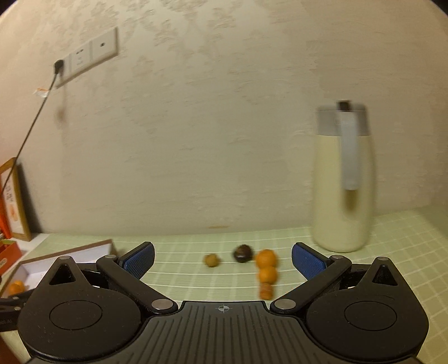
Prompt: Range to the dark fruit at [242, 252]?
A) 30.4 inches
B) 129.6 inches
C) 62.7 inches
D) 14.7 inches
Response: D

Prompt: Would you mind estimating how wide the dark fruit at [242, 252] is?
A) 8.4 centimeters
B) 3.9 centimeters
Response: B

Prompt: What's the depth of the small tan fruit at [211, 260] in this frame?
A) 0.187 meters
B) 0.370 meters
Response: B

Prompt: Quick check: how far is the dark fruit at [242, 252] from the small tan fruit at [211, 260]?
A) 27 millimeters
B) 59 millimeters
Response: B

